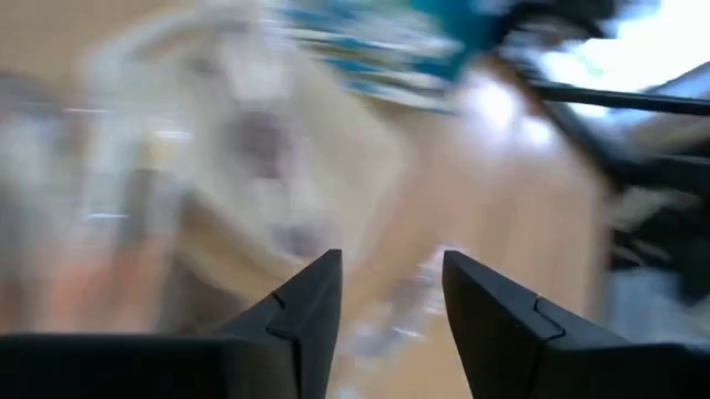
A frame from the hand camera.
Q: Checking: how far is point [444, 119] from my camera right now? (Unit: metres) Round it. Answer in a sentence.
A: The estimated depth of point [444, 119] from the camera is 0.48 metres.
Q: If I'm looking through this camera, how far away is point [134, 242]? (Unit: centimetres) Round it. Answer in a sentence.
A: In this image, the depth of point [134, 242] is roughly 20 centimetres.
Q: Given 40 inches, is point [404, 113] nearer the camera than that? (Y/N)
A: Y.
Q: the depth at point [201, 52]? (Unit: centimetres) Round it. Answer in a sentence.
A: Point [201, 52] has a depth from the camera of 27 centimetres.
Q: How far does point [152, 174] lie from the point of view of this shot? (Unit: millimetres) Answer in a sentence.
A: The z-distance from the camera to point [152, 174] is 215 millimetres.
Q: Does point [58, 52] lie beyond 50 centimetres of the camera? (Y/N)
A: N.
